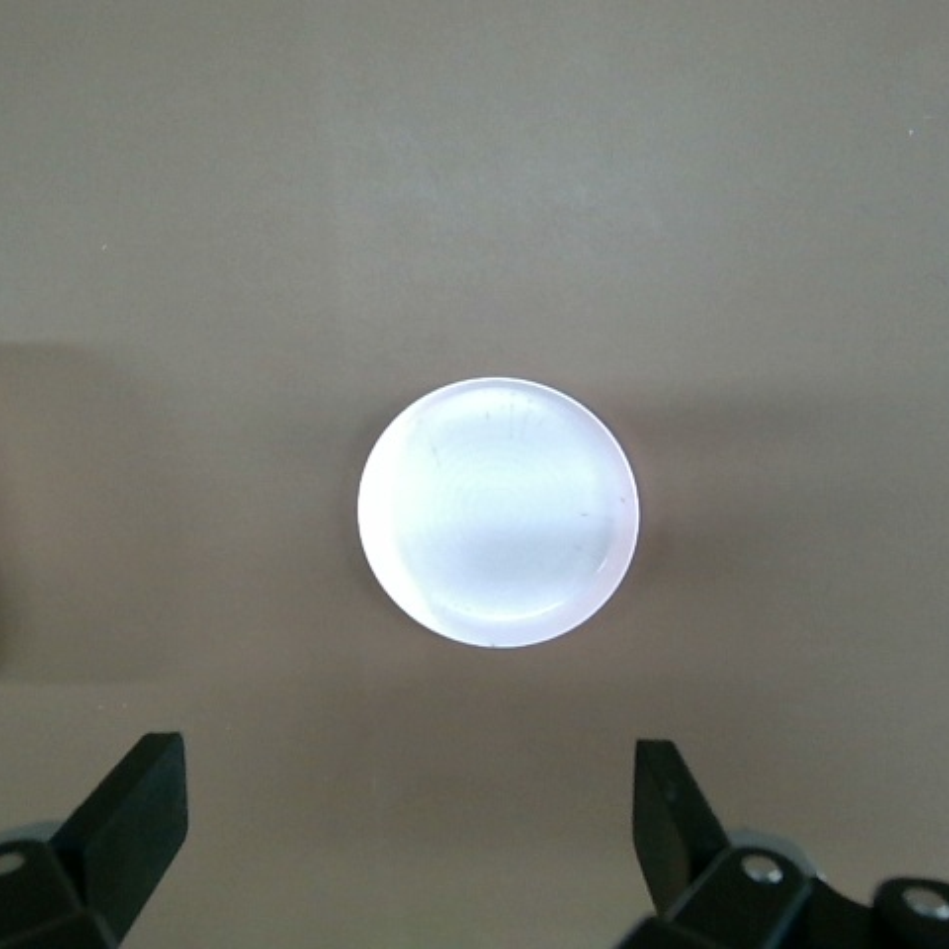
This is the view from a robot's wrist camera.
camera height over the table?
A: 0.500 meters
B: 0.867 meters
A

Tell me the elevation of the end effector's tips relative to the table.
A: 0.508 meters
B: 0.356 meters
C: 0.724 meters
B

